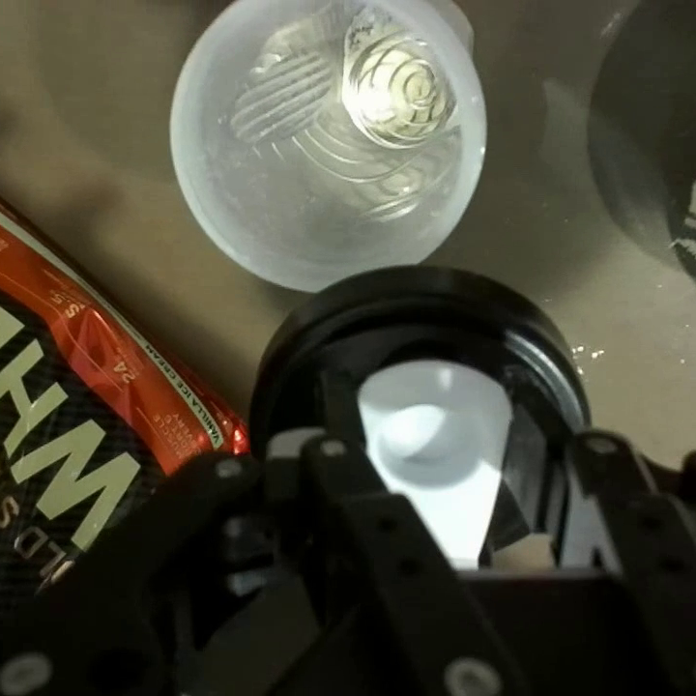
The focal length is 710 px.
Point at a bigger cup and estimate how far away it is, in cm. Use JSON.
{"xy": [329, 104], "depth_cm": 33.6}
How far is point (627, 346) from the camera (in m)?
0.40
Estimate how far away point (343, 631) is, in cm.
8.7
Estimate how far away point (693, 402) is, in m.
0.41
